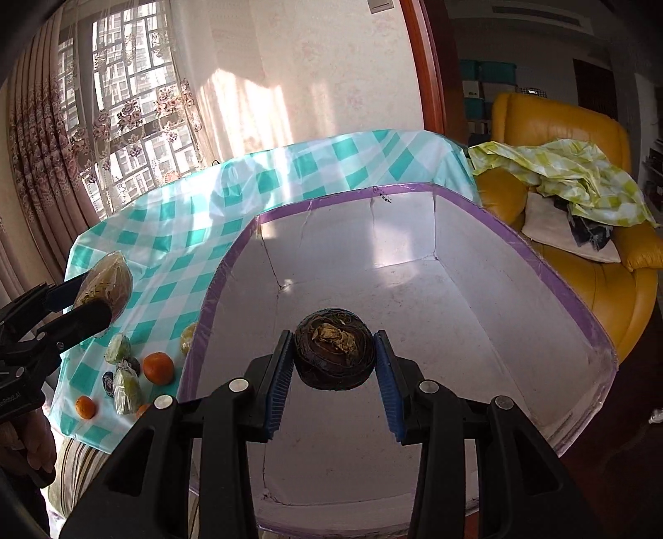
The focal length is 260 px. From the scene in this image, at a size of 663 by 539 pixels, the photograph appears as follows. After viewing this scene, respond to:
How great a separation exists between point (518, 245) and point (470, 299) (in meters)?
0.113

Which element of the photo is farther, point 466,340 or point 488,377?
point 466,340

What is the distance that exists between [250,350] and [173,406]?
6.80 inches

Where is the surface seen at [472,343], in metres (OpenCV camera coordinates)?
(0.146, 0.072, 0.233)

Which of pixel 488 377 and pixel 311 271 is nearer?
pixel 488 377

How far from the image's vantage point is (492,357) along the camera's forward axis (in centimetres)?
21.2

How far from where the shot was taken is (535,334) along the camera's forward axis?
0.503ft

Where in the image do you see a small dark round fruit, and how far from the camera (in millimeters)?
[334, 352], 105 millimeters

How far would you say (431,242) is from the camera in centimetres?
34.7

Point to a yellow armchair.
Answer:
(578, 262)

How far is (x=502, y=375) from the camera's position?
19.4 cm

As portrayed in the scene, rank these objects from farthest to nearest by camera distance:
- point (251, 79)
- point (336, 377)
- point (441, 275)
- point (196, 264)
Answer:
point (251, 79) → point (196, 264) → point (441, 275) → point (336, 377)

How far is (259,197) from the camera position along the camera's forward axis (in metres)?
0.642

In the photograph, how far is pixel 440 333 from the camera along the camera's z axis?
10.00 inches

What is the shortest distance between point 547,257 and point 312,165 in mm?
772

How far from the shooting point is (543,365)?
0.140 metres

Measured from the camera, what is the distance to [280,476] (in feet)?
0.534

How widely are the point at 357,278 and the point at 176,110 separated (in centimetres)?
145.7

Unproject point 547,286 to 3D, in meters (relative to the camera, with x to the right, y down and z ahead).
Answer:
(0.156, 0.008, 0.137)
